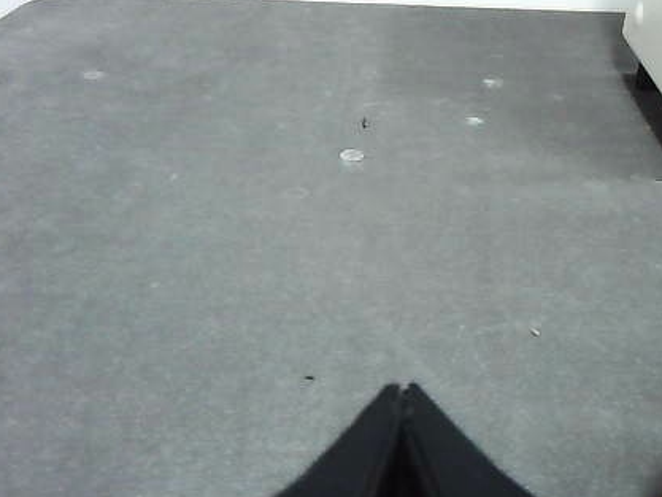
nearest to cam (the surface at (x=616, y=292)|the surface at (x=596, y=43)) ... surface at (x=616, y=292)
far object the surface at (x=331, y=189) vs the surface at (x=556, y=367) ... surface at (x=331, y=189)
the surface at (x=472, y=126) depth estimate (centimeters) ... 48.9
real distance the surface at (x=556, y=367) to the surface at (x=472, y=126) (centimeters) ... 23.8
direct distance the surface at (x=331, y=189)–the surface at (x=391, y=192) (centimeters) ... 3.5
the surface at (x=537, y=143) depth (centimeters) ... 46.3
